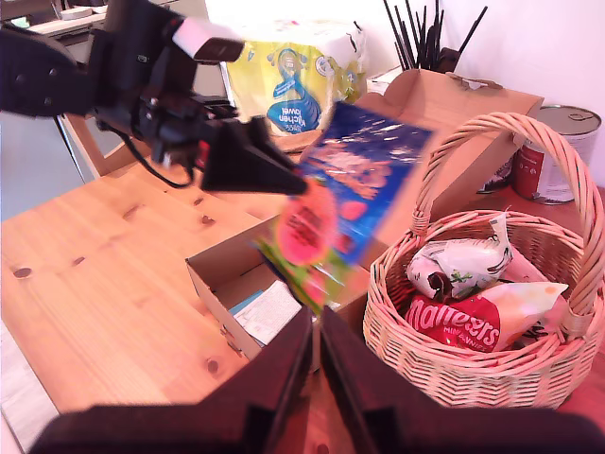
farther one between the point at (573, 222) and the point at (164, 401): point at (573, 222)
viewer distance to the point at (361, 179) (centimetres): 30.2
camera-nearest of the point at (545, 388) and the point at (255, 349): point at (545, 388)
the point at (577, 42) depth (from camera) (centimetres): 58.8
